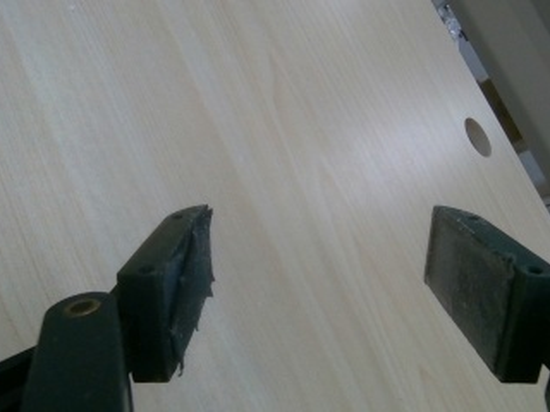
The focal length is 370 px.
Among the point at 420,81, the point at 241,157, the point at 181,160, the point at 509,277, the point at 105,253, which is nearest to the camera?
the point at 509,277

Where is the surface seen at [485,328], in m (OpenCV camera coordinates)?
(0.045, 0.026, 0.078)

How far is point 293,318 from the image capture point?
7.93 inches

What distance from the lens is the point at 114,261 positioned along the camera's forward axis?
16.1cm

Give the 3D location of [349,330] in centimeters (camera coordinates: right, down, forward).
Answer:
(4.4, 7.4, 22.0)

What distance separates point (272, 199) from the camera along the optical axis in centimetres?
22.0

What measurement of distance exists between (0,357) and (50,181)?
0.069 meters

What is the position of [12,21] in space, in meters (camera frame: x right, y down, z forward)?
(-0.118, -0.084, 0.171)

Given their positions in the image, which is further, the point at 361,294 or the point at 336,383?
the point at 361,294

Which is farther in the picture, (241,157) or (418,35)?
(418,35)

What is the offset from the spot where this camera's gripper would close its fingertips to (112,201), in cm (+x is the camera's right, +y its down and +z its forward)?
(-8.4, -0.8, 5.7)

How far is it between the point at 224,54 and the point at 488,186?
1.030ft

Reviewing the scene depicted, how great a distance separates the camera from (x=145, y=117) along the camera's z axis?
0.629 feet

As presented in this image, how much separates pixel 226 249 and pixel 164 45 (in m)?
0.122

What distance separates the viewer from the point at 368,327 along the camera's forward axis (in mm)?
230

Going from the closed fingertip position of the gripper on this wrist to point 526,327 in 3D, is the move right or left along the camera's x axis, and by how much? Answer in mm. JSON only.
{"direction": "right", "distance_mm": 36}

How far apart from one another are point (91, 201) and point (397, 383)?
0.201m

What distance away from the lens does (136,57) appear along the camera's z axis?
0.659 feet

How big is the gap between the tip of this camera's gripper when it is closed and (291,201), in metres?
0.117

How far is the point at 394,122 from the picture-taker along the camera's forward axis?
1.074 ft

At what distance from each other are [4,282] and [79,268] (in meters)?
0.025

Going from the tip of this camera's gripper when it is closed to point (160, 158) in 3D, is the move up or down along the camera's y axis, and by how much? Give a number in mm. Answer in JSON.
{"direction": "up", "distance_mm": 30}

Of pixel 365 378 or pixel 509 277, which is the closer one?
pixel 509 277

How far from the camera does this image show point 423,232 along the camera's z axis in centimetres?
29.7

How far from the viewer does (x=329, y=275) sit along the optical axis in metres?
0.225

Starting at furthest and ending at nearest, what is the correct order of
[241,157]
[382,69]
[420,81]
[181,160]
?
1. [420,81]
2. [382,69]
3. [241,157]
4. [181,160]

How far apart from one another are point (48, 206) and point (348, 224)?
0.561ft
